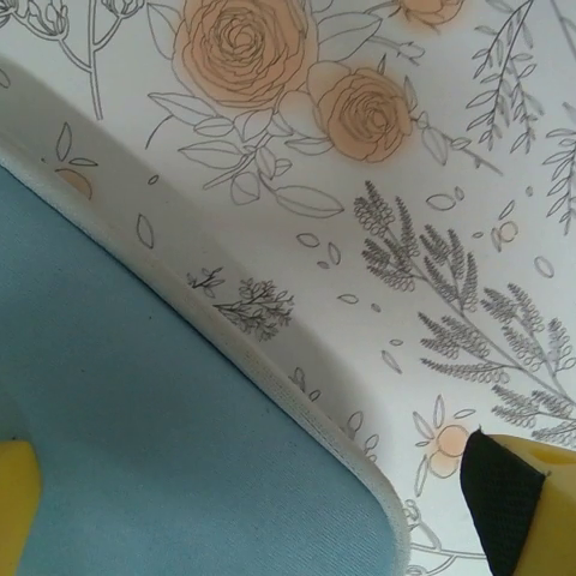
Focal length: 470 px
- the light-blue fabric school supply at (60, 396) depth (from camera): 3.9 inches
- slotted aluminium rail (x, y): not found
